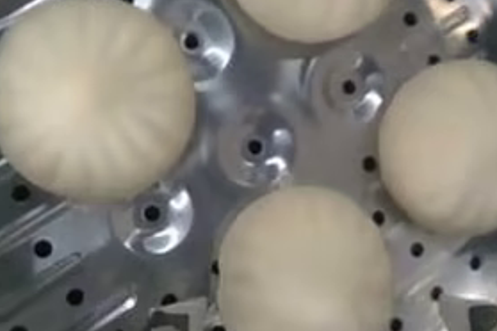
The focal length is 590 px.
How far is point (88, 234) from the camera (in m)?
0.23
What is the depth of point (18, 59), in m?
0.20
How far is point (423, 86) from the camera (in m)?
0.24
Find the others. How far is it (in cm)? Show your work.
Position in the image: (93, 100)
Edge pixels: (52, 191), (129, 4)
Apparent span = sqrt((129 - 52)^2 + (191 - 4)^2) = 202 px
True span: about 7.2 cm
Distance from the camera = focal length * true span / apparent span = 590 * 7.2 / 202 = 21.0 cm
